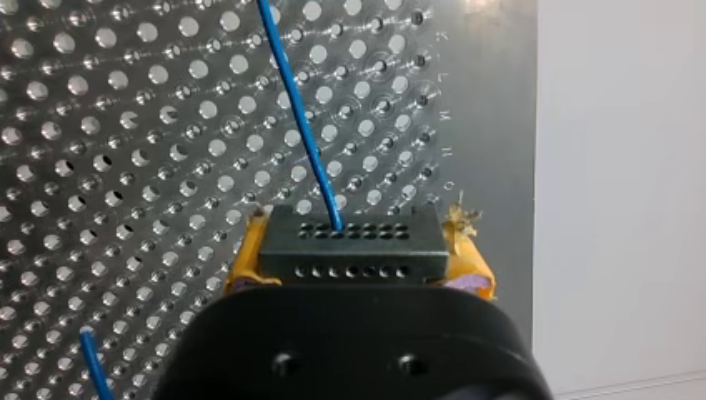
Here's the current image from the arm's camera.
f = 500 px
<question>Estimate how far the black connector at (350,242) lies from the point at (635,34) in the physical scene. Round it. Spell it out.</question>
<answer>Forty centimetres</answer>
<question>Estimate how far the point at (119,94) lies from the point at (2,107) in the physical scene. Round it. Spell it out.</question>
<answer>Five centimetres</answer>
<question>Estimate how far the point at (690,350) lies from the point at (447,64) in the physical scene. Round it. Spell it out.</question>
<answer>Ninety-two centimetres</answer>
